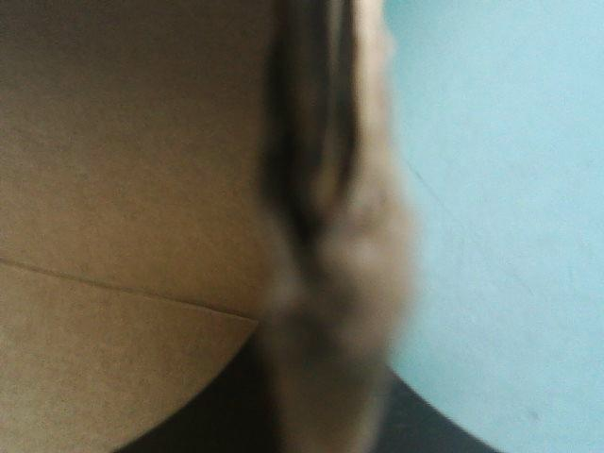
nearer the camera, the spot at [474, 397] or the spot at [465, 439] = spot at [465, 439]
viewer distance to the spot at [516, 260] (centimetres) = 21.1
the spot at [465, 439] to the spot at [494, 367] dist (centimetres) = 15.8
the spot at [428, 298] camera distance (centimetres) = 21.1
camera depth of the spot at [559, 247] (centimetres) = 21.0
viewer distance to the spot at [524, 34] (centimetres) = 23.8
